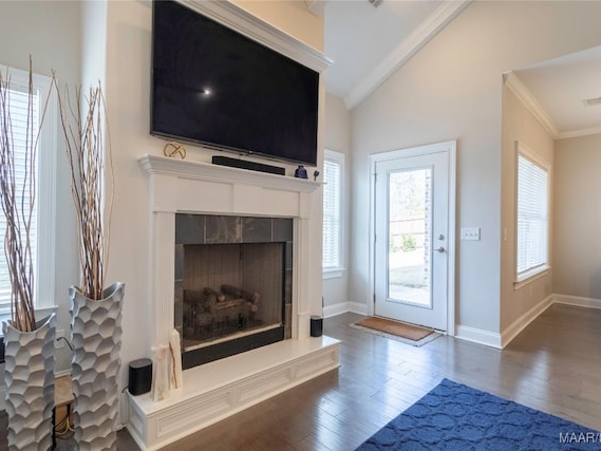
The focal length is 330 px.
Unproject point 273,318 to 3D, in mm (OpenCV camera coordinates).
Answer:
(-243, 808, 2872)

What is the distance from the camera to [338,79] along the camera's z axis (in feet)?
13.9

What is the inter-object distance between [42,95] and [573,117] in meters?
6.13

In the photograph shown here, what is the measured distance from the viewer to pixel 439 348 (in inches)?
131

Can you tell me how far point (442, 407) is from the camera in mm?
2222

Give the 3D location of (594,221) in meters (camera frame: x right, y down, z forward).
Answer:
(4.45, -0.07, 5.19)

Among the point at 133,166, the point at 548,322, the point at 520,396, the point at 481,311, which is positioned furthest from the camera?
the point at 548,322

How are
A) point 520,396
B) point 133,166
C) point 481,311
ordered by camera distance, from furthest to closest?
point 481,311
point 520,396
point 133,166

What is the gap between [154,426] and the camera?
5.72 feet

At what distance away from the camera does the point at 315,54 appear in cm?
292

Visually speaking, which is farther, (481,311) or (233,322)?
(481,311)

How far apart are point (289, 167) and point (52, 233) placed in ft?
6.04

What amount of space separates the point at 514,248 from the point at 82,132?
14.0 feet

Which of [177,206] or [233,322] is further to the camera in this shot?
[233,322]

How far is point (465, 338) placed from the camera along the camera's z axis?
11.8 ft

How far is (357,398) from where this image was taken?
2.31 m

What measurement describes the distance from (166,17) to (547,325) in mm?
5081

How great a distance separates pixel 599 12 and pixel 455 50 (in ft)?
3.79

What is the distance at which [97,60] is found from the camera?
2.01 metres

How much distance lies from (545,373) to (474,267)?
3.61 ft

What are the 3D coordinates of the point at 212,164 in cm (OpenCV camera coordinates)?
(-59, -41, 221)

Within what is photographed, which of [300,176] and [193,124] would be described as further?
[300,176]

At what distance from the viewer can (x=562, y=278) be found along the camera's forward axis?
5.48m
